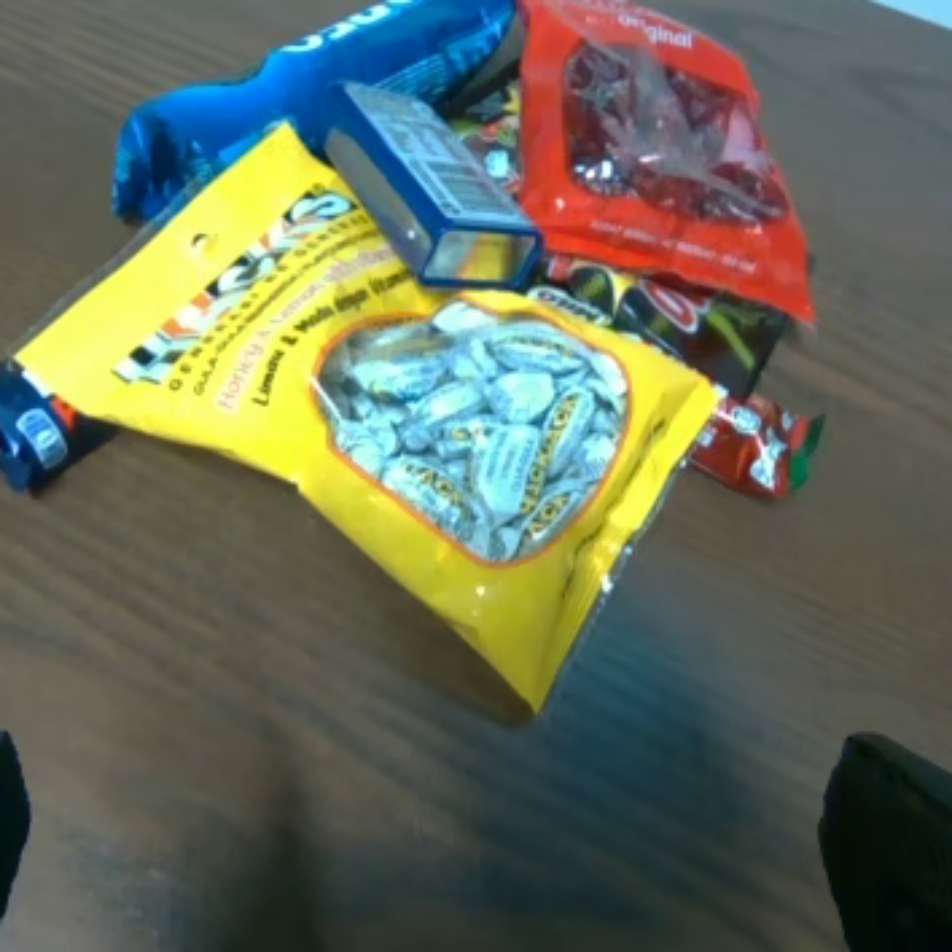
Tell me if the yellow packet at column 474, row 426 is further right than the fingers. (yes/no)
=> yes
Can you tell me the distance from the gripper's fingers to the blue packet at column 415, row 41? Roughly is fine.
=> 11 inches
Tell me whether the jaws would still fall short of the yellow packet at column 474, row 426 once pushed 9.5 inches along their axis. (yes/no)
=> no
